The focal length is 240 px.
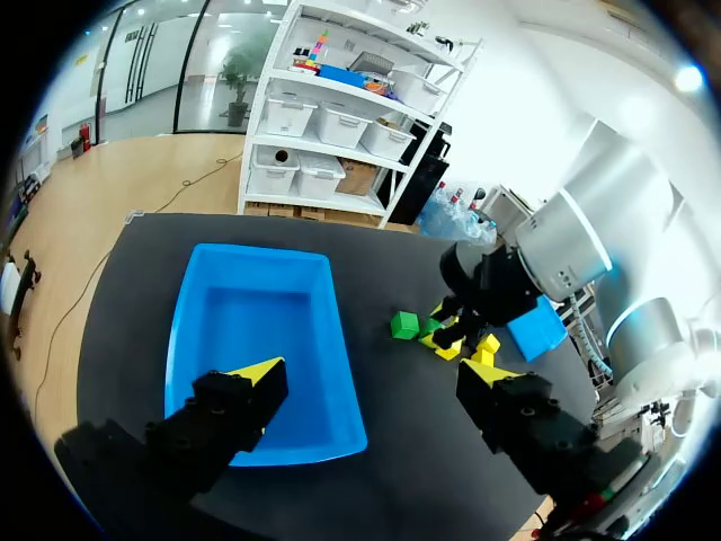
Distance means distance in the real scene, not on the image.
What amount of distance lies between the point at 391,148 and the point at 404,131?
16.5 cm

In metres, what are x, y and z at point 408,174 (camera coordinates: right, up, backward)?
(0.263, 0.726, -1.579)

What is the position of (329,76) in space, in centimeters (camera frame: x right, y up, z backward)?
(-22.9, 108.5, -93.7)

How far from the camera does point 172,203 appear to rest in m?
1.149

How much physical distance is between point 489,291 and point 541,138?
3.291 metres

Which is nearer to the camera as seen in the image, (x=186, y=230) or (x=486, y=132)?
(x=186, y=230)

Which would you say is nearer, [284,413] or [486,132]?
[284,413]

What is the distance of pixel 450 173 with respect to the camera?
2.228 metres

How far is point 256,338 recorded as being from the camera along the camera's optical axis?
0.831ft

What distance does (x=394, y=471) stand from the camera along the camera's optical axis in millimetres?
205

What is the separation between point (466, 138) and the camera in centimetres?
198.5

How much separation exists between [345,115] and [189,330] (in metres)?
1.357

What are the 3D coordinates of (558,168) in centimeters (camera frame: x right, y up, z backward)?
(279.7, 160.6, -246.3)

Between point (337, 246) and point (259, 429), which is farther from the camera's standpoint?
point (337, 246)

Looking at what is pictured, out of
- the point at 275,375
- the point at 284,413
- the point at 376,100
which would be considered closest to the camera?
the point at 275,375

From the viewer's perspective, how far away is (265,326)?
0.269m

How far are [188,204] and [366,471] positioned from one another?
1.753m

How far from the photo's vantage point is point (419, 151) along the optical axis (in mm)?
1464

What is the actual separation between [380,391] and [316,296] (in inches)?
5.78

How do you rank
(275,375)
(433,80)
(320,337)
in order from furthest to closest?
(433,80)
(320,337)
(275,375)

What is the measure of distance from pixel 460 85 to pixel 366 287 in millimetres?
1503

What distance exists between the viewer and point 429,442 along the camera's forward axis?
0.246 meters

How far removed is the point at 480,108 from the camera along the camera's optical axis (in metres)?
1.768
